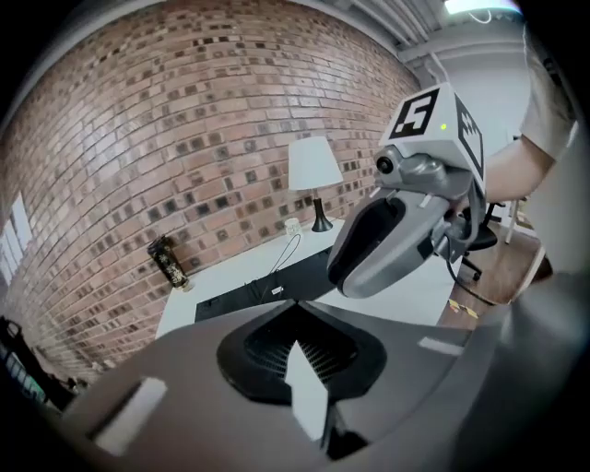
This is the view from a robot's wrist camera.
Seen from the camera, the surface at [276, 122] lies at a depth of 505 mm.
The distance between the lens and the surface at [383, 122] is 808 mm.
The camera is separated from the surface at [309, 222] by 713 mm.
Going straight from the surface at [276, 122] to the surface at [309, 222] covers 499 mm.
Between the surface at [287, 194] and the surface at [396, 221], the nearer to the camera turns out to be the surface at [396, 221].
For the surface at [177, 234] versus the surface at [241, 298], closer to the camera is the surface at [241, 298].
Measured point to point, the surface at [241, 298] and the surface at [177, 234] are 391 mm apart.
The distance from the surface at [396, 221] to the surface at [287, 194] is 569 mm.
